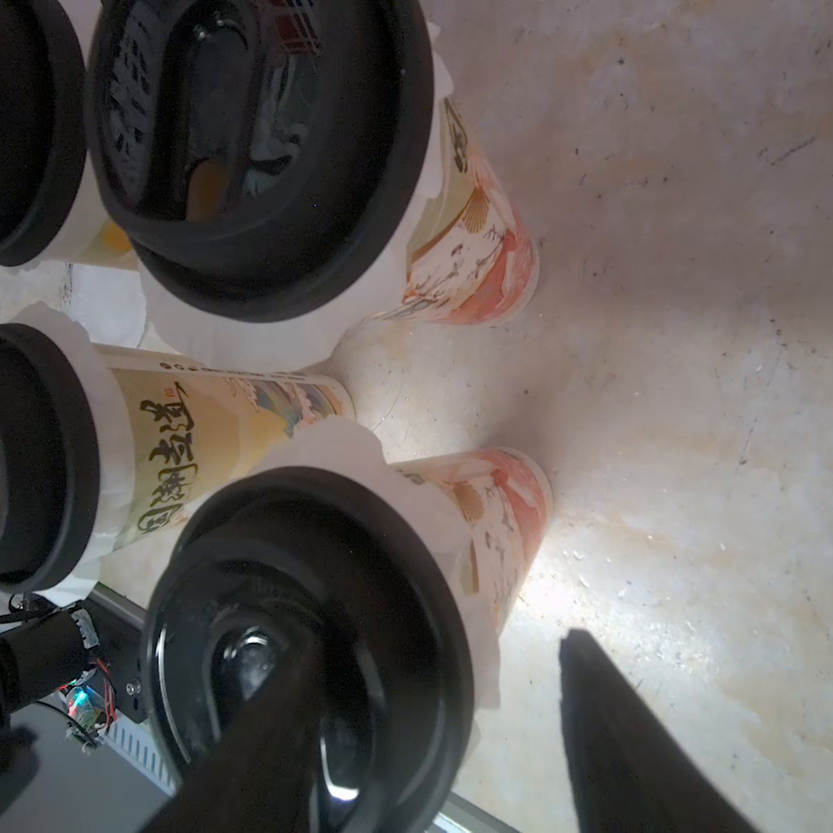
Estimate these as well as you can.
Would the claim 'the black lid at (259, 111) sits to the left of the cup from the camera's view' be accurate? no
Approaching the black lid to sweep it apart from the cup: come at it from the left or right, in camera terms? left
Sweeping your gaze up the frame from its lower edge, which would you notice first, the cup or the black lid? the cup
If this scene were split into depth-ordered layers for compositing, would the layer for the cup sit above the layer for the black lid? no
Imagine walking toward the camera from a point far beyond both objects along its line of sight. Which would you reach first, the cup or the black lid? the cup
